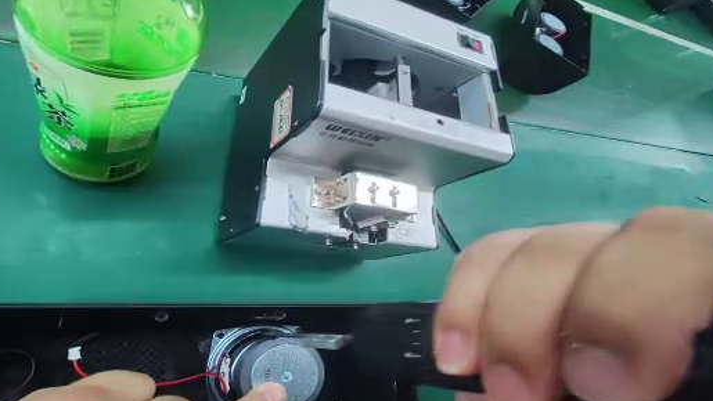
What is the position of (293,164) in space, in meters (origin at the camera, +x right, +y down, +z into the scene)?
(-0.038, -0.028, 0.254)

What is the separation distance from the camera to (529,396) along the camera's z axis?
0.105m

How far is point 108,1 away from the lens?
6.68 inches

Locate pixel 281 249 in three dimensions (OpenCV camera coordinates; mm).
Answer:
(-50, 43, 283)

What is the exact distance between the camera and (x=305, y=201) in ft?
0.811

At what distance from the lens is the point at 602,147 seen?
69.0cm

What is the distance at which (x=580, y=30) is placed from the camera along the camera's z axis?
0.640 meters

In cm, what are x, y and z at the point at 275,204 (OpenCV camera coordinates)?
(-4.5, 0.3, 23.5)

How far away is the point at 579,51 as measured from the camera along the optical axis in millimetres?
606

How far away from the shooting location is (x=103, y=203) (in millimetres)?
255

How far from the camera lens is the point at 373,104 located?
0.214 metres

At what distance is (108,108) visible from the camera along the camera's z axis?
16.6 centimetres
